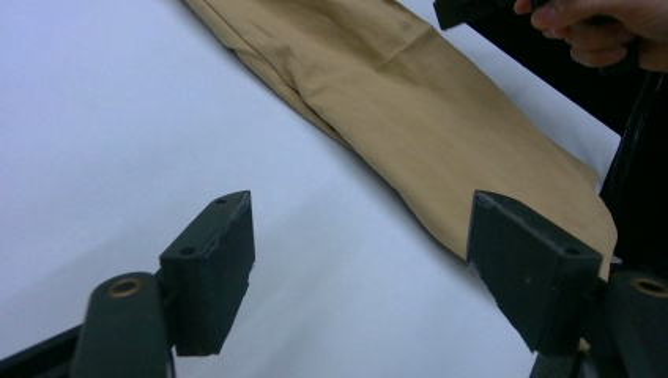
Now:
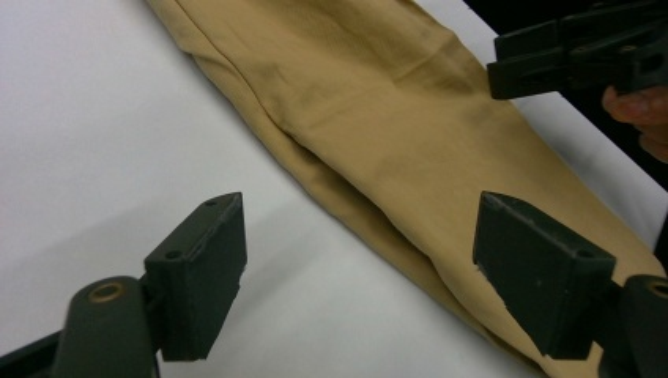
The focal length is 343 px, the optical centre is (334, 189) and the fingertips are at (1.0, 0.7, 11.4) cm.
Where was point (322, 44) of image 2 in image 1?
[322, 38]
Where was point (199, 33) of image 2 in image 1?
[231, 32]
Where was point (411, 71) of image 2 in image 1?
[395, 56]
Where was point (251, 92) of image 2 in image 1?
[274, 71]
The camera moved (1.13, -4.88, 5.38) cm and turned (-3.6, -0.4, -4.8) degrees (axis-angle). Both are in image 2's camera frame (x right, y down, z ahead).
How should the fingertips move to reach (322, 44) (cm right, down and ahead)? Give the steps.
In image 1: (322, 38)
Lens distortion: small
Corrected for the turn = (322, 38) rotated by (3.6, 0.4, 4.8) degrees = (338, 11)
Shift in y = 11 - 44 = -33 px
Pixels from centre = 11 - 189 = -178 px
Depth = (focal length * move down - pixels from centre * move ahead) / shift = (343 * (-4.88) - (-178) * 5.38) / (-33) = (-1673.84 - (-957.64)) / (-33) = -716.2 / (-33) = 21.7 cm
Right of the camera = (x - centre x) * depth / focal length = (322 - 334) * 21.7 / 343 = -0.8 cm
Down from the camera = (y - centre y) * depth / focal length = (44 - 189) * 21.7 / 343 = -9.2 cm
Offset = (right, down, depth) - fingertips = (-0.8, -9.2, 21.7) - (1.0, 0.7, 11.4) = (-1.8, -9.9, 10.3) cm
Would the fingertips close on that exact spot? no
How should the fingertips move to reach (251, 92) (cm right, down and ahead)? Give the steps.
In image 1: (274, 71)
Lens distortion: small
Corrected for the turn = (274, 71) rotated by (3.6, 0.4, 4.8) degrees = (286, 42)
Shift in y = 42 - 92 = -50 px
Pixels from centre = 42 - 189 = -147 px
Depth = (focal length * move down - pixels from centre * move ahead) / shift = (343 * (-4.88) - (-147) * 5.38) / (-50) = (-1673.84 - (-790.86)) / (-50) = -882.98 / (-50) = 17.7 cm
Right of the camera = (x - centre x) * depth / focal length = (251 - 334) * 17.7 / 343 = -4.3 cm
Down from the camera = (y - centre y) * depth / focal length = (92 - 189) * 17.7 / 343 = -5.0 cm
Offset = (right, down, depth) - fingertips = (-4.3, -5.0, 17.7) - (1.0, 0.7, 11.4) = (-5.3, -5.7, 6.3) cm
Would the fingertips close on that exact spot? no
